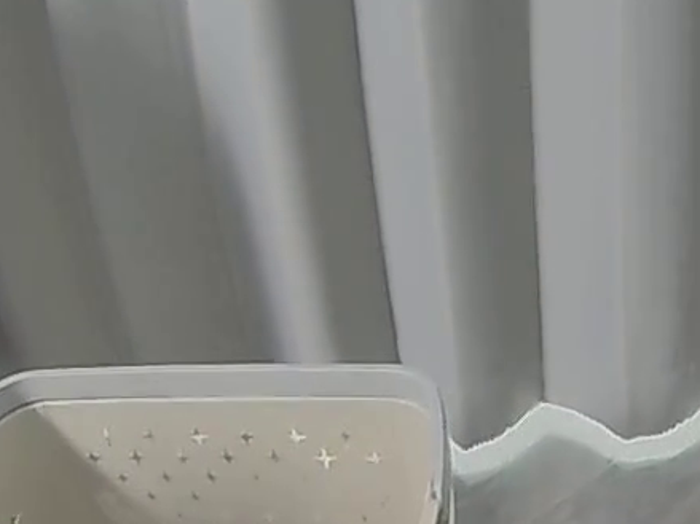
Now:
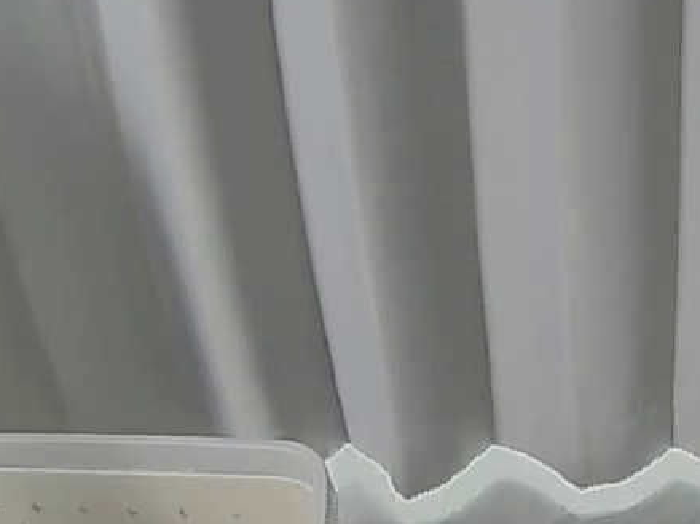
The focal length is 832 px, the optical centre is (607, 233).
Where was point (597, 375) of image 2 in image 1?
[644, 332]
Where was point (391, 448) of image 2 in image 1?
[453, 400]
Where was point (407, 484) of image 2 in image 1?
[465, 436]
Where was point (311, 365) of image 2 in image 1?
[377, 326]
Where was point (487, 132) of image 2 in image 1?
[548, 110]
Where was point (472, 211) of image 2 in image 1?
[533, 182]
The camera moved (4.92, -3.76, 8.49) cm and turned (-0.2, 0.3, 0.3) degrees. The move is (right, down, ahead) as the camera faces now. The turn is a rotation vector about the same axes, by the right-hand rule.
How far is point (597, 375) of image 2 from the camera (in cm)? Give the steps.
In image 1: (644, 332)
Lens distortion: small
Corrected for the turn = (644, 332) rotated by (0.2, -0.3, -0.3) degrees = (640, 329)
Shift in y = 329 - 375 = -46 px
Pixels from centre = 329 - 233 = 96 px
Depth = (focal length × move down - pixels from centre × move ahead) / shift = (832 × (-3.76) - 96 × 8.49) / (-46) = (-3128.32 - 815.04) / (-46) = -3943.36 / (-46) = 85.7 cm
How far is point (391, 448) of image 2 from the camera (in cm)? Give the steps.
In image 1: (453, 400)
Lens distortion: too large to triangulate
Estimated depth ≈ 89.5 cm
